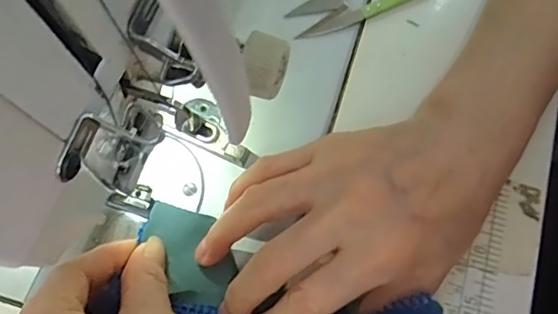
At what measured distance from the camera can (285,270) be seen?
0.671 feet

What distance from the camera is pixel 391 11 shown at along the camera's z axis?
28.7 cm

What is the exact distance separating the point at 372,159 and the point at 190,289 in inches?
4.27

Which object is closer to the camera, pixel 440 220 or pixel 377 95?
pixel 440 220

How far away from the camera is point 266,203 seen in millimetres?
218

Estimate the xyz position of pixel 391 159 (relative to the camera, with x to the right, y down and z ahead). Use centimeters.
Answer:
(4.8, 0.1, 20.8)

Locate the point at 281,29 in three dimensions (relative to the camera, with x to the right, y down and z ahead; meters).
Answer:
(0.002, -0.076, 0.290)

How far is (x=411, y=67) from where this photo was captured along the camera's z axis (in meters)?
0.286

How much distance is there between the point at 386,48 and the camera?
28.5 centimetres

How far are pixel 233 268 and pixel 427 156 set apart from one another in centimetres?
11.0

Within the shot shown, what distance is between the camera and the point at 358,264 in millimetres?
192

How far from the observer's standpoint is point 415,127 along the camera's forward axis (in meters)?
0.223

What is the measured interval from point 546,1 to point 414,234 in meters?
0.143

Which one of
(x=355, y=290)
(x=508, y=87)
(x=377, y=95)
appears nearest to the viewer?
(x=355, y=290)

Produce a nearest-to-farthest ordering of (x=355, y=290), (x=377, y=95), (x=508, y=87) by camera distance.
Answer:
(x=355, y=290), (x=508, y=87), (x=377, y=95)

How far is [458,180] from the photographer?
20.8 centimetres

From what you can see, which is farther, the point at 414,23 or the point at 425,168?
the point at 414,23

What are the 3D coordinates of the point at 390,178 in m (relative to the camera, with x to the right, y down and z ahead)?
(0.046, 0.009, 0.202)

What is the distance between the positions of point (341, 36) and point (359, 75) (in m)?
0.026

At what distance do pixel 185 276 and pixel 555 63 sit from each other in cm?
20.6

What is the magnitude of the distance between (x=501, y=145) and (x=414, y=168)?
0.047 meters

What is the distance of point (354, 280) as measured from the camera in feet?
0.641

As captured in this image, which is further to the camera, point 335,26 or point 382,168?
point 335,26
